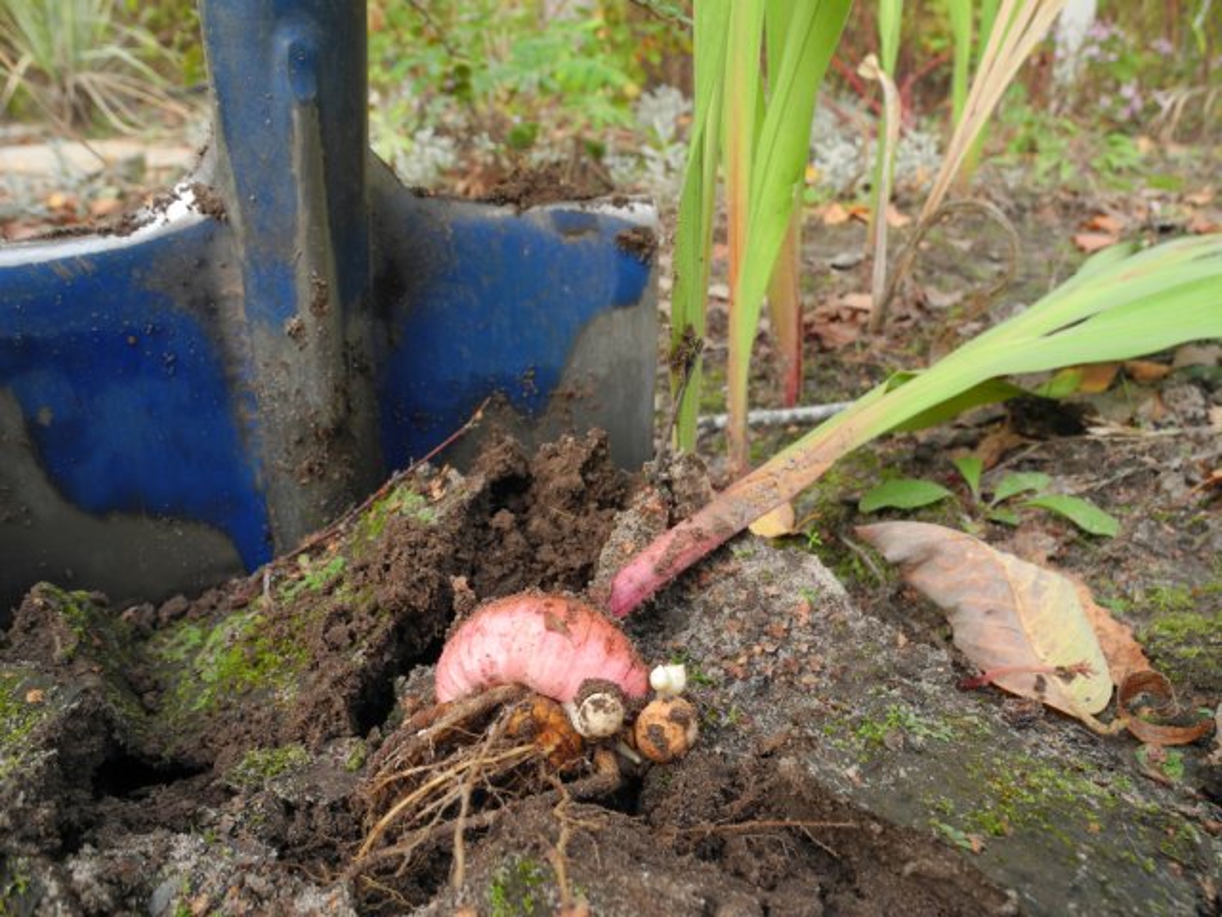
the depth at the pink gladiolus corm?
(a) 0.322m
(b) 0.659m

a

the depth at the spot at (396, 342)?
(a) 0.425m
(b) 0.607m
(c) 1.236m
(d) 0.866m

a

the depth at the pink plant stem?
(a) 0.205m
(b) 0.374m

b

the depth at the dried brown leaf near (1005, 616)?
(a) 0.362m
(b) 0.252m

a

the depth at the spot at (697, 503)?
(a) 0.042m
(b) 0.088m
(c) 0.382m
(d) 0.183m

c

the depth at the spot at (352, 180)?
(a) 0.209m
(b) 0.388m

b

